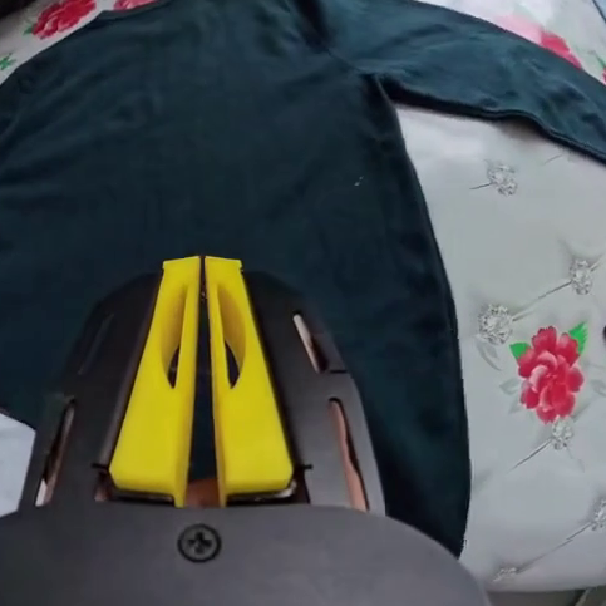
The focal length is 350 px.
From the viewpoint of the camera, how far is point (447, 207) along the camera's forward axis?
40.0cm

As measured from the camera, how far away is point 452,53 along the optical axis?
0.45 m

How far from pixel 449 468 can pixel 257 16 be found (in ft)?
2.14

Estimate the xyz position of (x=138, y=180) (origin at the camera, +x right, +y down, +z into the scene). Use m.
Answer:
(-0.192, -0.150, 0.374)

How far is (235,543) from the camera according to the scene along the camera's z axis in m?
0.05

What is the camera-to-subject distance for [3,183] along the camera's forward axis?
0.37 metres

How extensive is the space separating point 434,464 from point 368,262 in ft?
0.70

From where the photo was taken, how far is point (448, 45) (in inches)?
17.67

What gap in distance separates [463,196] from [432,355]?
7.41 inches

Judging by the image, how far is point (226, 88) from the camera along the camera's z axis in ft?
1.34

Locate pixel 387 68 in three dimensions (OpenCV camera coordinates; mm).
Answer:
(138, -309, 428)

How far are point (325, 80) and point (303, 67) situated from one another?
0.134ft

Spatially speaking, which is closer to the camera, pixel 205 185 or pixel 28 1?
pixel 205 185

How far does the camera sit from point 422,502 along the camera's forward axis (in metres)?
0.33

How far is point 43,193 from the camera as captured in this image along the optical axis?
1.198ft

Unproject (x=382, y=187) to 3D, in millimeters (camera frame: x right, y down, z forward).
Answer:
(94, -125, 390)

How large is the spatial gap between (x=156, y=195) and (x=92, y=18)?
542mm

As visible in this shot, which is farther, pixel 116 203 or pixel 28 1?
pixel 28 1

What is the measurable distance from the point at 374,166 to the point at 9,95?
604 millimetres

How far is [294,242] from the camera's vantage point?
0.37 m
